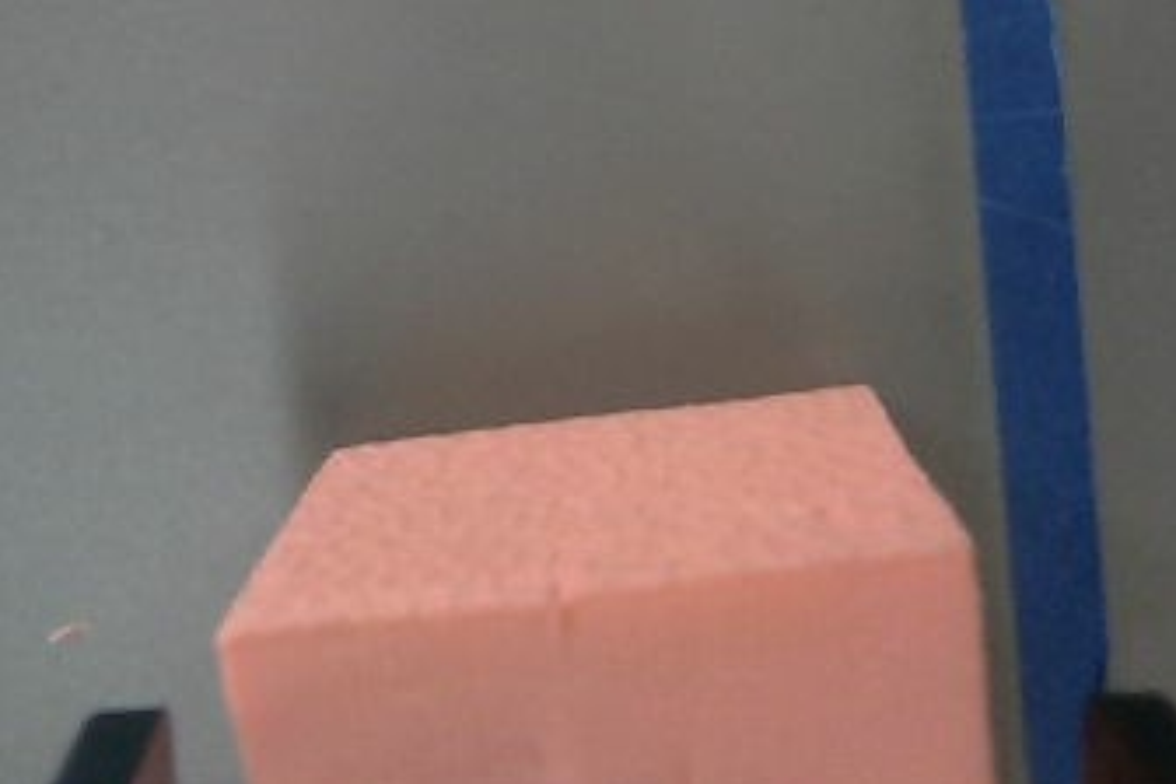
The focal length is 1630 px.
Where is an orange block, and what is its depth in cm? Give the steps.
Position in the image: (610, 701)
Edge pixels: (247, 766), (985, 687)
Size in the image = sqrt((985 - 247)**2 + (766 - 687)**2) = 742 px
True size ~ 5.5 cm
Distance = focal length * true size / size in the image = 1630 * 5.5 / 742 = 12.1 cm
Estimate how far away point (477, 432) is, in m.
0.181
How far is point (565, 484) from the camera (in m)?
0.150
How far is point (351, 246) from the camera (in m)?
0.182
